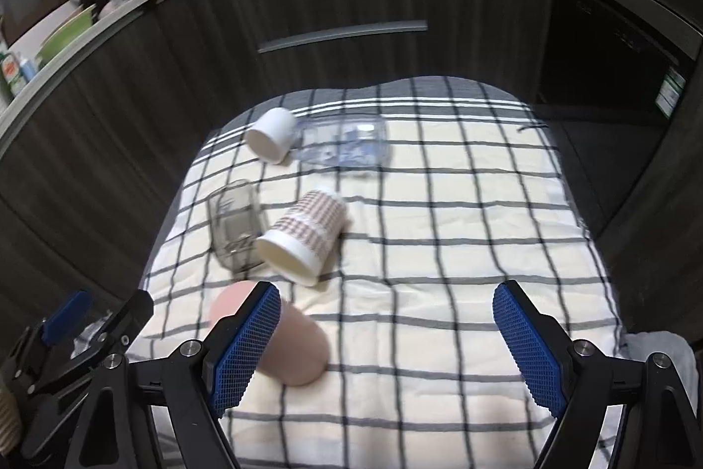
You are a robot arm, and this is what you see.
### is the paper cup at 297,245 thinner than 3.6 in across
Yes.

### Of the cloth at 421,409 and the white cup at 270,137, which is a longer way from the camera?
The white cup.

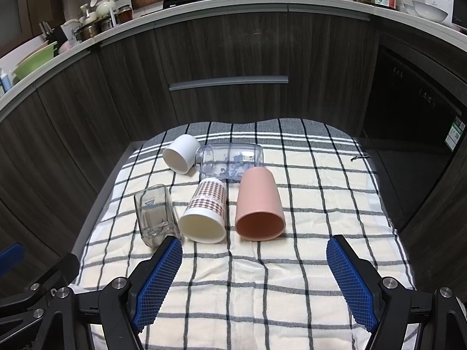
### is the pink cup at 251,226 thinner than 1 in across
No.

### Of the plain white cup at 179,156 and the paper cup at 202,221, which is a longer way from the camera?
The plain white cup.

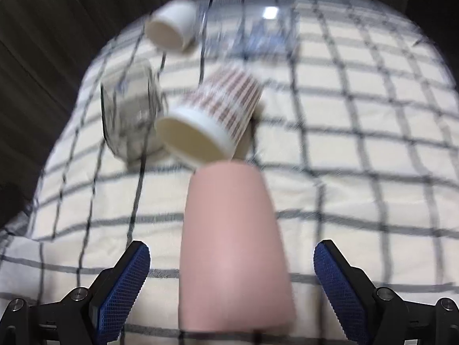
### Of the pink cup at 235,284 and the paper cup at 202,130, which is a longer way from the camera?
The paper cup.

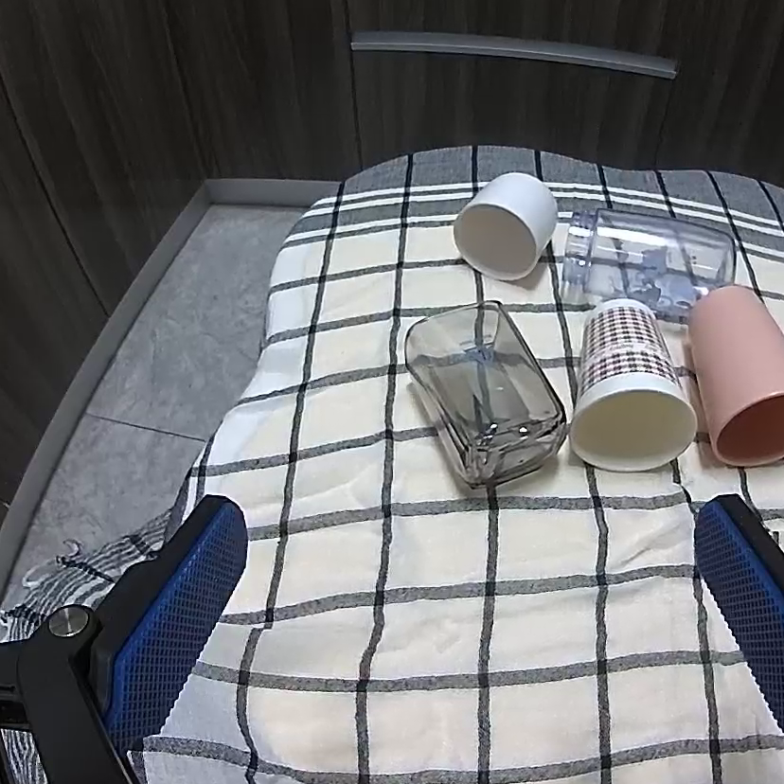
### Of the pink cup at 753,348 and the plaid cloth, which is a longer way from the camera?
The pink cup.

